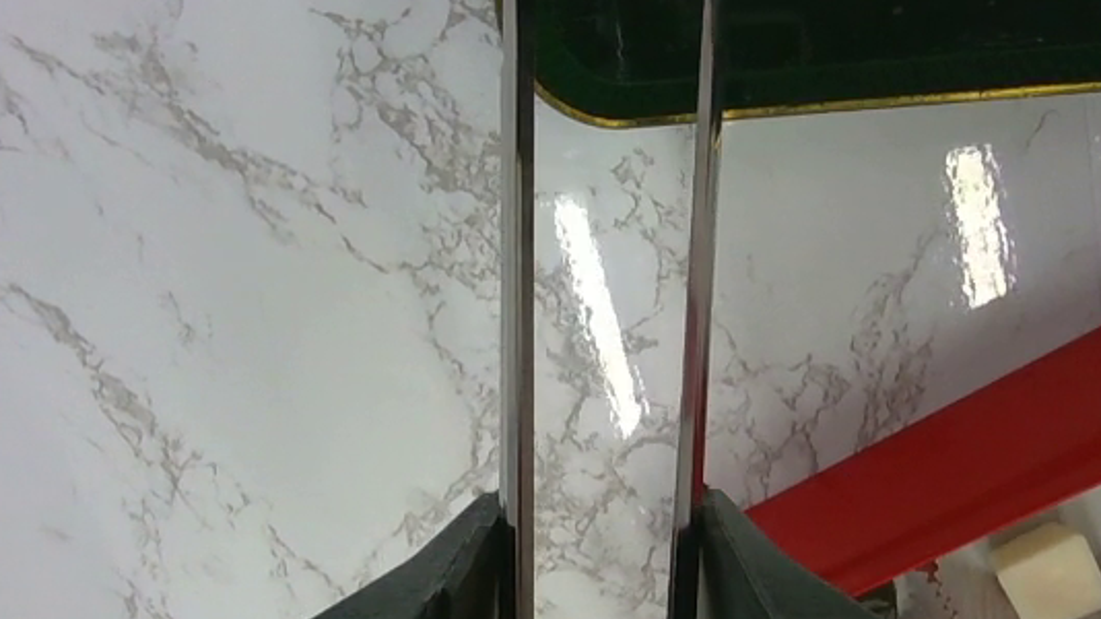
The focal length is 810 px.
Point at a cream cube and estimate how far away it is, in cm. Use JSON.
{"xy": [1046, 570], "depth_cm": 24.0}
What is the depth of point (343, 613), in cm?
9.2
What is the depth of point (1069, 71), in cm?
19.1
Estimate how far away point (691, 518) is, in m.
0.135
